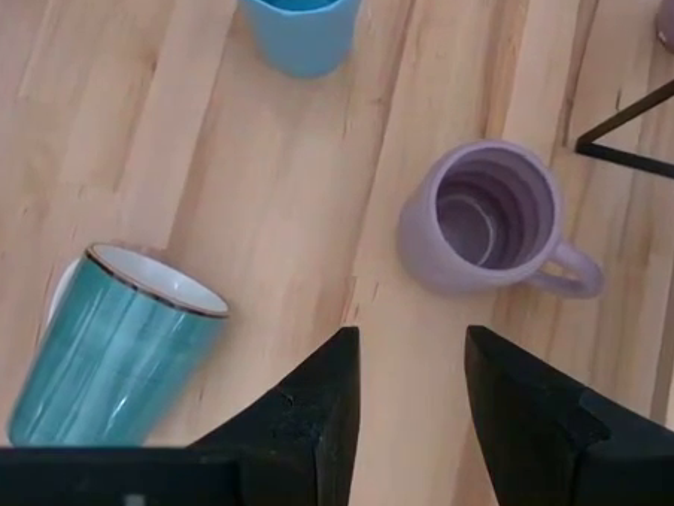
From where the picture was taken, the surface at (403, 196) is about 37.8cm away.
The distance from the camera to the surface at (555, 355) is 36.7cm.
The actual distance between the ribbed lavender mug seen at (488, 220) and the surface at (276, 69) is close to 20.3cm.
The distance between the lens and the ribbed lavender mug seen at (488, 220) is 35.8cm.
